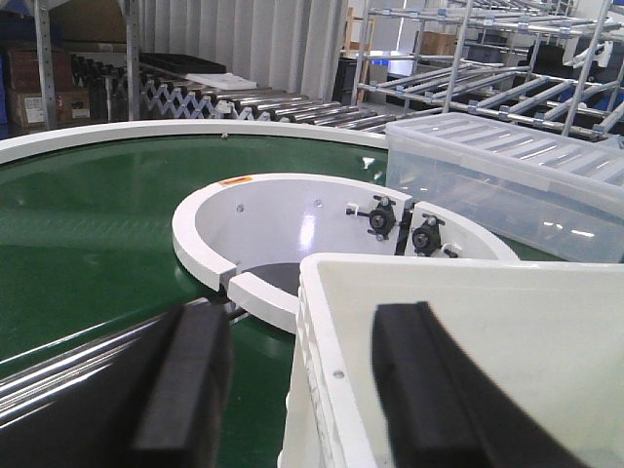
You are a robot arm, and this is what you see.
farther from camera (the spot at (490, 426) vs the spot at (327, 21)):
the spot at (327, 21)
